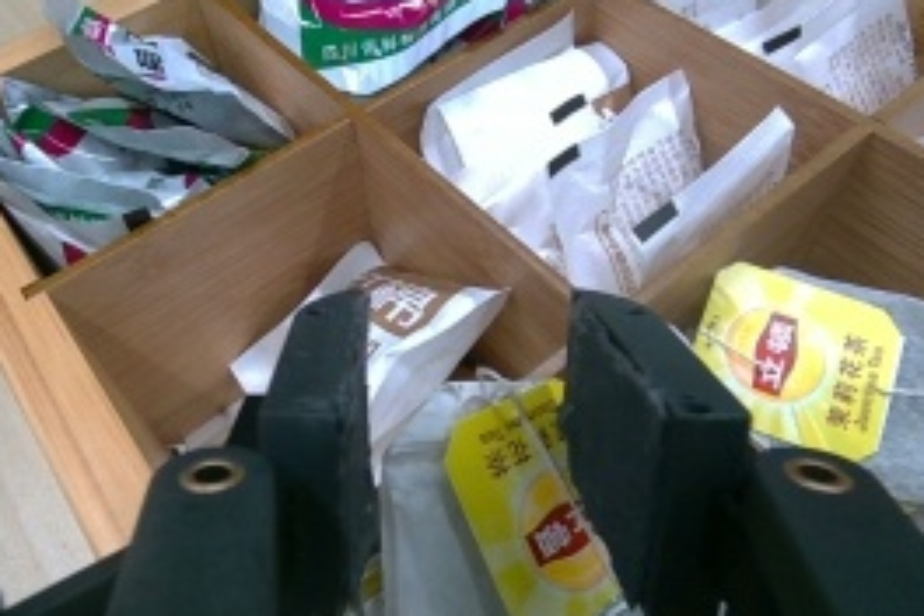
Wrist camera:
* **deeper object, the yellow tag at column 796, row 344 vs the pale sachet at column 159, row 71:** the pale sachet
* **the yellow tag at column 796, row 344_width:** 3 centimeters
* **distance between the yellow tag at column 796, row 344 and the pale sachet at column 159, row 71:** 14 centimeters
